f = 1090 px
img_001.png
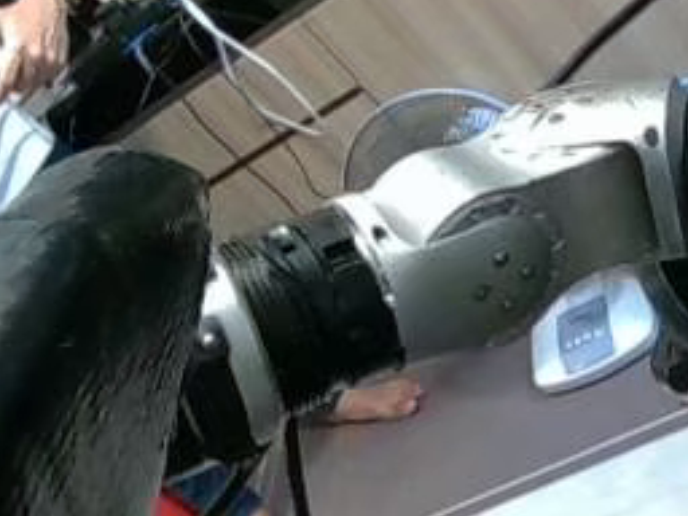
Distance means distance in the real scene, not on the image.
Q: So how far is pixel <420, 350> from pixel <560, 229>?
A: 5.6cm
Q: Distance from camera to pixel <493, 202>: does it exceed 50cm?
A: no
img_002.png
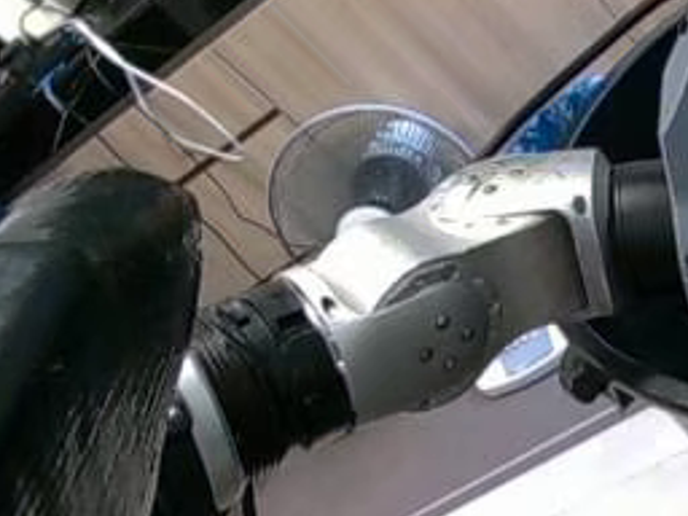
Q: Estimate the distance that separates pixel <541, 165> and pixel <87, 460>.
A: 29.8cm
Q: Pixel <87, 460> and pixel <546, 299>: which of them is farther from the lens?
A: pixel <546, 299>
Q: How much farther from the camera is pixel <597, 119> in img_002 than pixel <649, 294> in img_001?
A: 14.9cm
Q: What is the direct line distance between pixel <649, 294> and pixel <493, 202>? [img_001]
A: 8.9cm
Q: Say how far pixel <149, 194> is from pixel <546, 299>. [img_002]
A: 27.2cm
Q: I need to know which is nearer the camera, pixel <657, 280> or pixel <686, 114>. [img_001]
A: pixel <686, 114>
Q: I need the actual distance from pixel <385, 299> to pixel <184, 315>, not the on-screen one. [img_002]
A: 23.2cm
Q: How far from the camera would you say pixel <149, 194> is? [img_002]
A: 9.7cm
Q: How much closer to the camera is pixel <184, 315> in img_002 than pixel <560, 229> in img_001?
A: 21.9cm
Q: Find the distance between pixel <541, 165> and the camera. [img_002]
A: 35.8cm
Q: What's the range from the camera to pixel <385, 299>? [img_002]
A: 33.2cm
